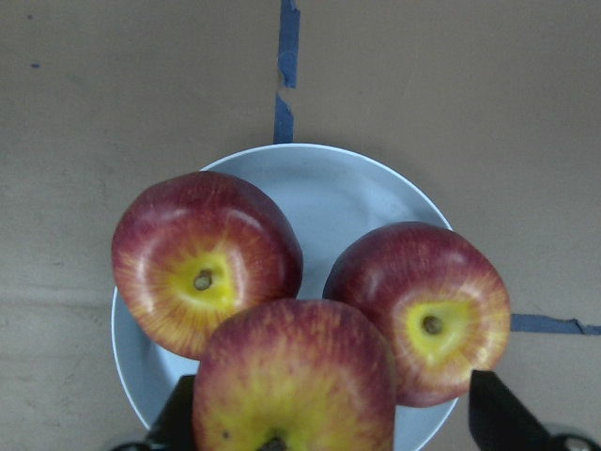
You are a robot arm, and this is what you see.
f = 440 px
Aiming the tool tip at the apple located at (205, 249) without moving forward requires 4.7 cm to the left and 4.9 cm up.
